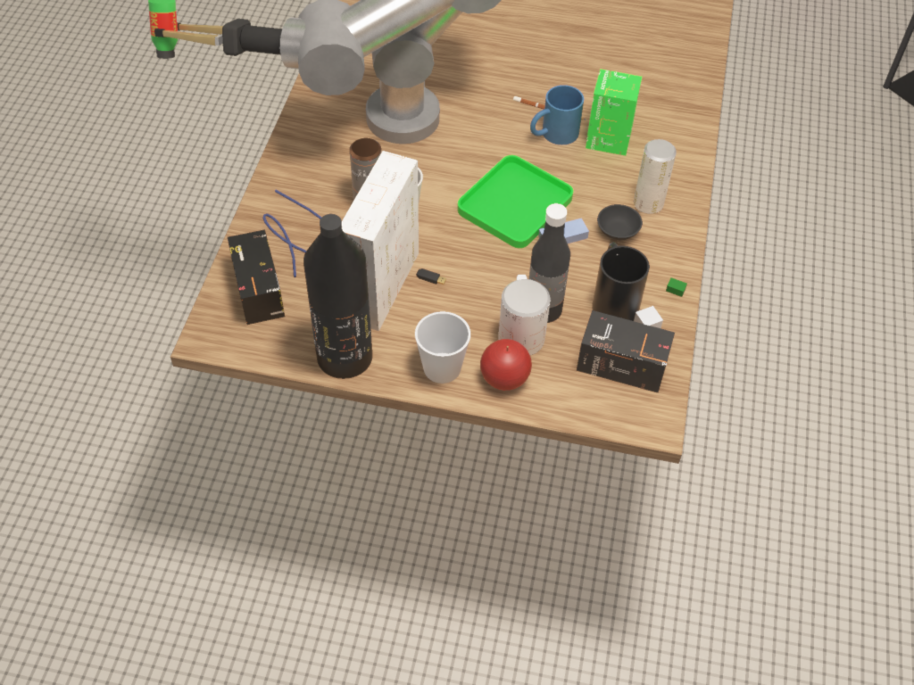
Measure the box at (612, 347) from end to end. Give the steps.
Actual size ~ 12.8 cm
Endpoints: (583, 340), (665, 362)
Apparent size = sqrt((665 - 583)**2 + (362 - 340)**2) = 85 px
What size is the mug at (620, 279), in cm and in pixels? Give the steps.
Actual size ~ 11.1 cm
Endpoints: (612, 315), (629, 246)
Apparent size = sqrt((629 - 612)**2 + (315 - 246)**2) = 71 px
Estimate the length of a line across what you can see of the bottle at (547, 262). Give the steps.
Actual size ~ 5.7 cm
Endpoints: (531, 260), (568, 265)
Apparent size = sqrt((568 - 531)**2 + (265 - 260)**2) = 37 px
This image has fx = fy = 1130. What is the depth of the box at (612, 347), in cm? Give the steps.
Distance = focal length * actual size / apparent size = 1130 * 12.8 / 85 = 170.2 cm
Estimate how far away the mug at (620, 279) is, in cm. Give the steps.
Distance = focal length * actual size / apparent size = 1130 * 11.1 / 71 = 176.7 cm
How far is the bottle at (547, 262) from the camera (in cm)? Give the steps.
Distance = focal length * actual size / apparent size = 1130 * 5.7 / 37 = 174.1 cm
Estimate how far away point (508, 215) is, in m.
1.957
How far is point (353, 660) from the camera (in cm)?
221.6
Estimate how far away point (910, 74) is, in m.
3.274
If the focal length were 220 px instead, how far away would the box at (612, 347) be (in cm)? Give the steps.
Distance = focal length * actual size / apparent size = 220 * 12.8 / 85 = 33.1 cm
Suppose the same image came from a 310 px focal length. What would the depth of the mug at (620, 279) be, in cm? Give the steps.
Distance = focal length * actual size / apparent size = 310 * 11.1 / 71 = 48.5 cm
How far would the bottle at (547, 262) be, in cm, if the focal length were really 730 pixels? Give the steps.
Distance = focal length * actual size / apparent size = 730 * 5.7 / 37 = 112.5 cm
